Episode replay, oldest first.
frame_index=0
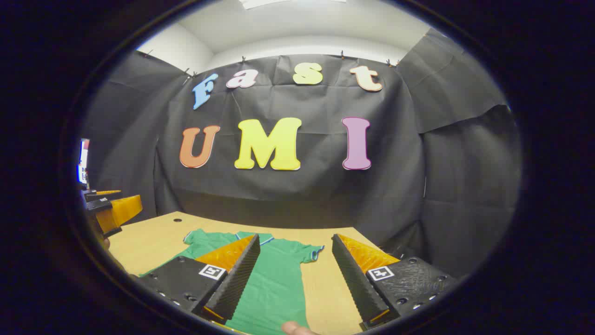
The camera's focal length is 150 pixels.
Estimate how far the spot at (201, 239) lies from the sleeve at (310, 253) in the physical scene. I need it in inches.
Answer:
Approx. 17.6 inches.
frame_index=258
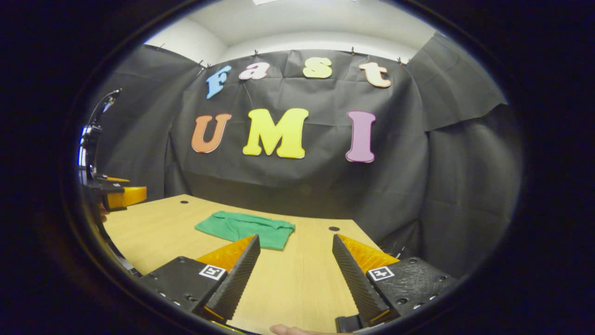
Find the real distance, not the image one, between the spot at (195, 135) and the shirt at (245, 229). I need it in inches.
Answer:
Approx. 31.8 inches.
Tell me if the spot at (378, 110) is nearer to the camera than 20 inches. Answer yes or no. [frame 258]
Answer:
No.
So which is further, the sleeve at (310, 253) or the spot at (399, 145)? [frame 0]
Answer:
The spot at (399, 145).
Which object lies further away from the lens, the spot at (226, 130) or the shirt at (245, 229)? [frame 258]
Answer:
The spot at (226, 130).
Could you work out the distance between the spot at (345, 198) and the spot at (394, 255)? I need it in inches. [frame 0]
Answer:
Approx. 21.3 inches.
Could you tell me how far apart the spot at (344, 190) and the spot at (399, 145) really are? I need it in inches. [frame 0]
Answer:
Approx. 17.1 inches.
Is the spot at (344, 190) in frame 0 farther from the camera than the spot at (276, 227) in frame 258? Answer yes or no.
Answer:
Yes.
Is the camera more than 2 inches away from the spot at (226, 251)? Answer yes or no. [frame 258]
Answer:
Yes.
